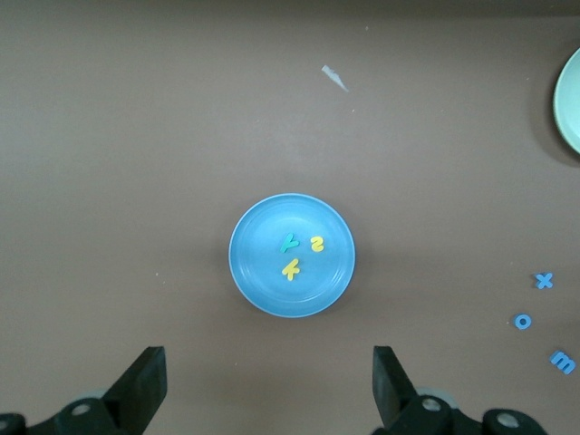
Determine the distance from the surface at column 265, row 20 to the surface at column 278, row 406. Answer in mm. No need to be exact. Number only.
632
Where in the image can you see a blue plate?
column 272, row 281
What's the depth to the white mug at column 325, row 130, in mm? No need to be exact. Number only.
No white mug visible.
